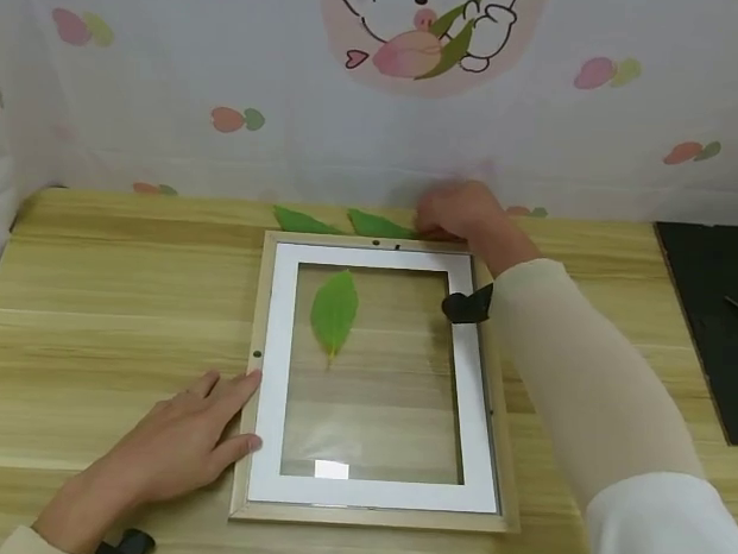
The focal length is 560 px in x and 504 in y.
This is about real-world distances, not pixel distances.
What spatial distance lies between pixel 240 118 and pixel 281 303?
0.651 ft

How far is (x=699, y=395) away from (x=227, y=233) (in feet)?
1.728

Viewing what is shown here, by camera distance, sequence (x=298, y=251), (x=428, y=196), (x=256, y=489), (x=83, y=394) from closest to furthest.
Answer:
(x=256, y=489) < (x=83, y=394) < (x=298, y=251) < (x=428, y=196)

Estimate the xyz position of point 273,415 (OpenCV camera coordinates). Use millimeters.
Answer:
(-86, 137, 481)

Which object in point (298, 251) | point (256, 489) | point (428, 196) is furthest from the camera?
point (428, 196)

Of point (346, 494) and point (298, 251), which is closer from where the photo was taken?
point (346, 494)

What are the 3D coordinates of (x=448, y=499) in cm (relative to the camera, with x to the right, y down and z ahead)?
(6.7, 20.7, 45.8)

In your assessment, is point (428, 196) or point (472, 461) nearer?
point (472, 461)

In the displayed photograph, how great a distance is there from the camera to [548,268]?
45.4 cm

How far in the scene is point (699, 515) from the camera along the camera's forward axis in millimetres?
282

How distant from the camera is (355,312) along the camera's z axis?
561 mm

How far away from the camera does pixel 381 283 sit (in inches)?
23.32

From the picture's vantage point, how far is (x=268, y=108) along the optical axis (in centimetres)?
53.7

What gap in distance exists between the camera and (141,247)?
59.4cm

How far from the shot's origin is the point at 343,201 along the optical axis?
668mm

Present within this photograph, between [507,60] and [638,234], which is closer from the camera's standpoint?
[507,60]

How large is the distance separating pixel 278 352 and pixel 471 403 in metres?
0.188

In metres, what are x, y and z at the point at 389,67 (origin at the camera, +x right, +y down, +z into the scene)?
(0.015, -0.195, 0.505)

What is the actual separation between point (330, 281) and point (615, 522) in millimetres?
349

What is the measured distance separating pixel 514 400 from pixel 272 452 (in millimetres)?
227

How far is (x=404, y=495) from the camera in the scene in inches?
18.01

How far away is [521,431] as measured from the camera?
498 millimetres

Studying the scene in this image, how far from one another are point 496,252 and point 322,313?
0.175m
